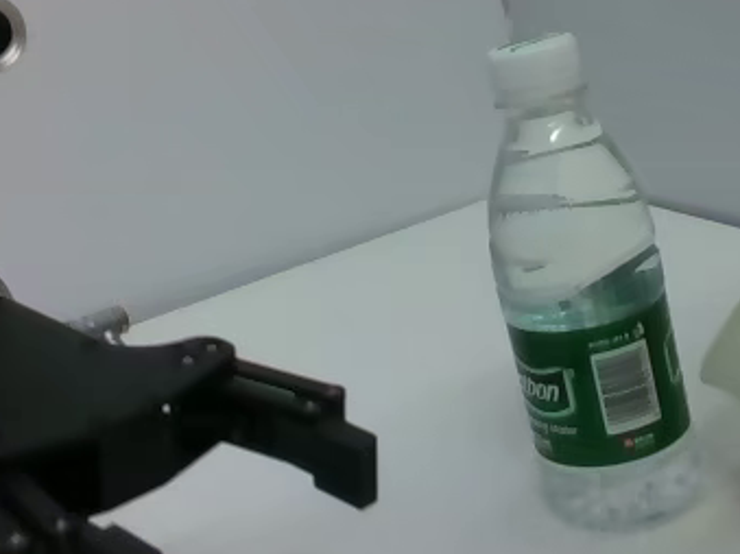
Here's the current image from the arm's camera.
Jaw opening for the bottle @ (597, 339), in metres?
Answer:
Approximately 0.058 m
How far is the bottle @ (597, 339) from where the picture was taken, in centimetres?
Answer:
Approximately 45.4 cm
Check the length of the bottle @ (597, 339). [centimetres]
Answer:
Approximately 17.7 cm
